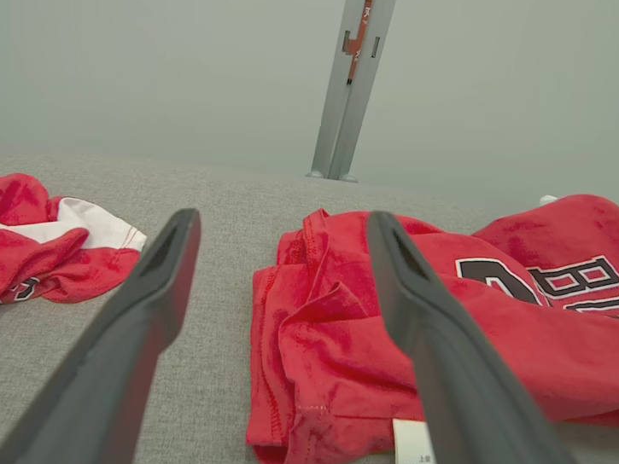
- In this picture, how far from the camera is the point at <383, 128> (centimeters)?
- About 78.3 cm
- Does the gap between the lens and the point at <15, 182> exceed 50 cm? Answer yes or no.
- No
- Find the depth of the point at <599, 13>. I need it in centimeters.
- About 72.4 cm
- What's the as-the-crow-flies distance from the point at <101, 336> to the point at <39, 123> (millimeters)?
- About 783 mm
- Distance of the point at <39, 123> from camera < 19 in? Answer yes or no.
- No
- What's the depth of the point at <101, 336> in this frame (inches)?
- About 2.6 in
